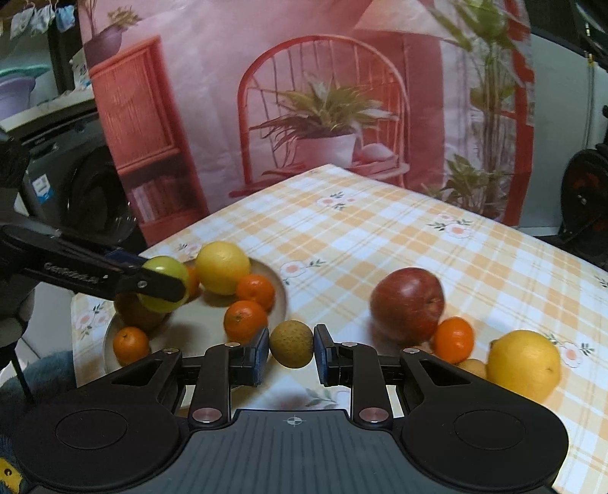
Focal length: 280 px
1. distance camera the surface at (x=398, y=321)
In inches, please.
About 7.6 inches
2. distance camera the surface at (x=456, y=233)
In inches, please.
About 13.1 inches
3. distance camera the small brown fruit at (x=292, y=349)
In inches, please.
About 5.1 inches
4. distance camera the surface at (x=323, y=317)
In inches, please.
About 10.3 inches
